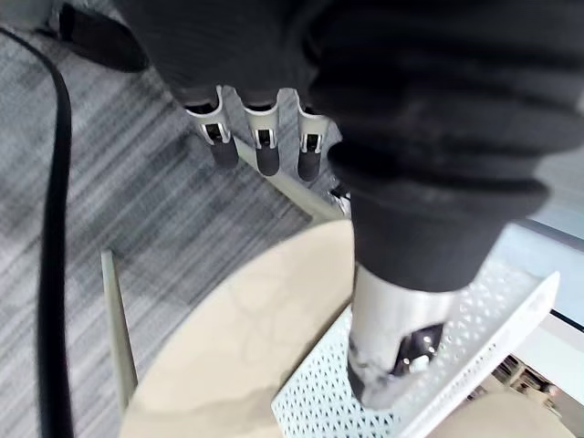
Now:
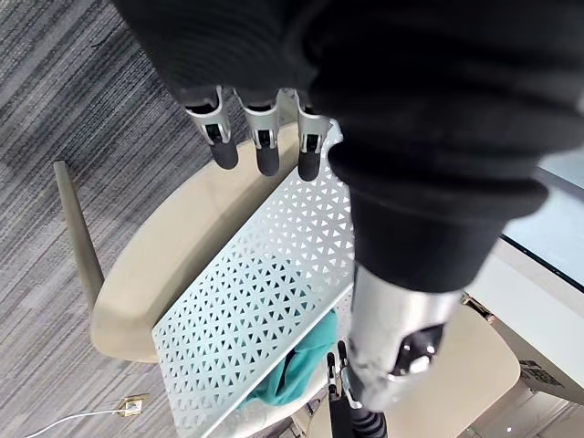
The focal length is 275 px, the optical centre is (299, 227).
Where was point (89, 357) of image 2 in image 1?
out of view
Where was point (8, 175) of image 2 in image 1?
hidden
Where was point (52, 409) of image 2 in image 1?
out of view
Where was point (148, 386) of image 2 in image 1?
out of view
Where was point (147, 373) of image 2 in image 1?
out of view
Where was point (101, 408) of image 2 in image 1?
out of view
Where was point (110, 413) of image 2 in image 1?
out of view
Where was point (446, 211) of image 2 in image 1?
on the gripper
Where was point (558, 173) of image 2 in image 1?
out of view
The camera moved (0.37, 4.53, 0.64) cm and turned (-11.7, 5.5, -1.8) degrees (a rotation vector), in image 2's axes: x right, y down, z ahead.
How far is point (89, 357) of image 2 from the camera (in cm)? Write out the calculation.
Match in image 1: out of view, so can't triangulate
Depth ≈ 81.3 cm
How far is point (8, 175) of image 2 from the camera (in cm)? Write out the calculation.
Match in image 1: hidden, so can't triangulate
Depth ≈ 46.2 cm
